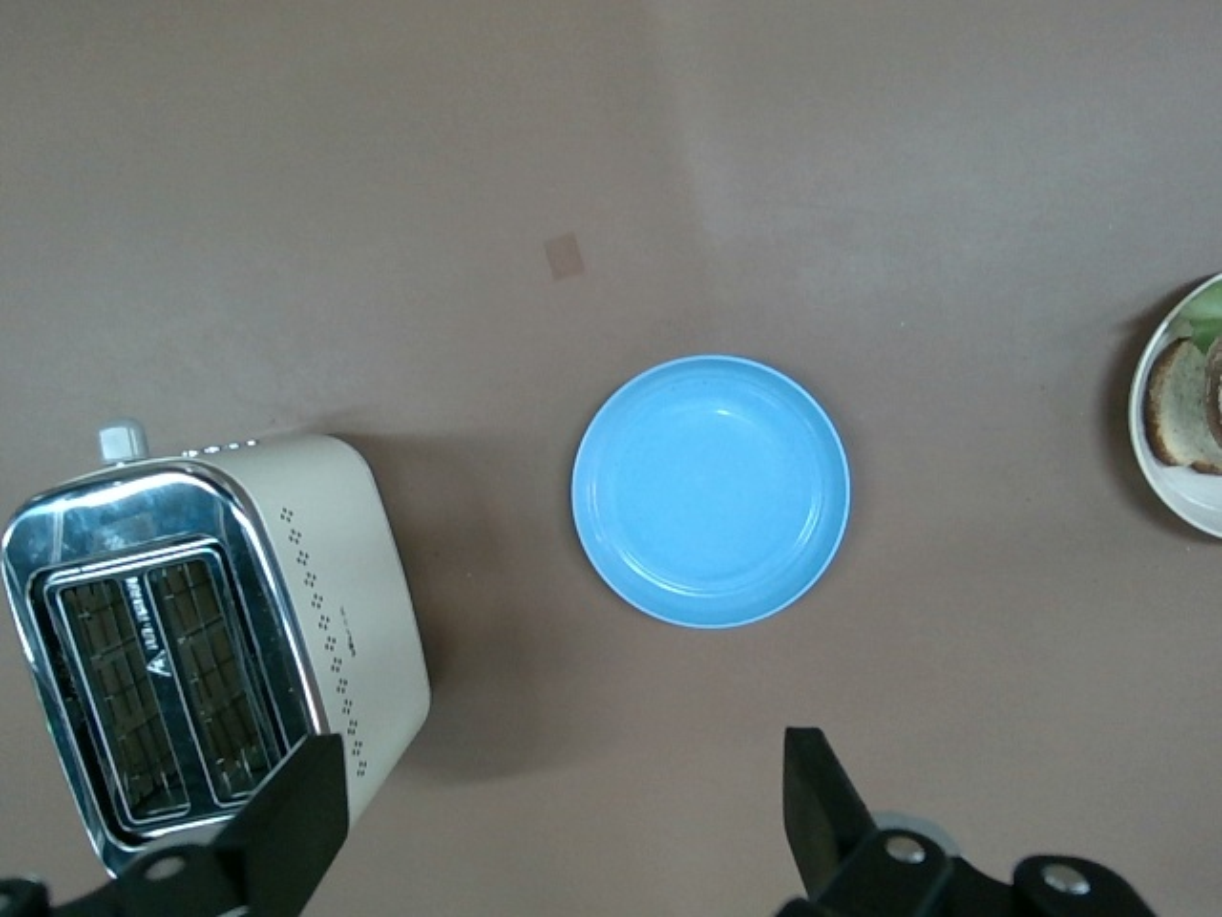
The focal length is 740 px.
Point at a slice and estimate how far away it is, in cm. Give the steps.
Pixel: (1177, 428)
Endpoints: (1167, 349), (1188, 465)
Size in pixels = sqrt((1188 - 1167)^2 + (465 - 349)^2) = 118 px
True size: about 8.3 cm
Depth = focal length * true size / size in pixels = 740 * 8.3 / 118 = 52.1 cm
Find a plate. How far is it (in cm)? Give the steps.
Pixel: (711, 469)
Endpoints: (571, 491), (848, 491)
Size in pixels = 848 - 571 = 277 px
True size: about 19.9 cm
Depth = focal length * true size / size in pixels = 740 * 19.9 / 277 = 53.2 cm
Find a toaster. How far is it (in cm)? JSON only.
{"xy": [210, 600], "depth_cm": 40.3}
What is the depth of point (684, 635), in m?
0.570
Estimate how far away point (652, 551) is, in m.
0.553
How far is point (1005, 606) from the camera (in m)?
0.554
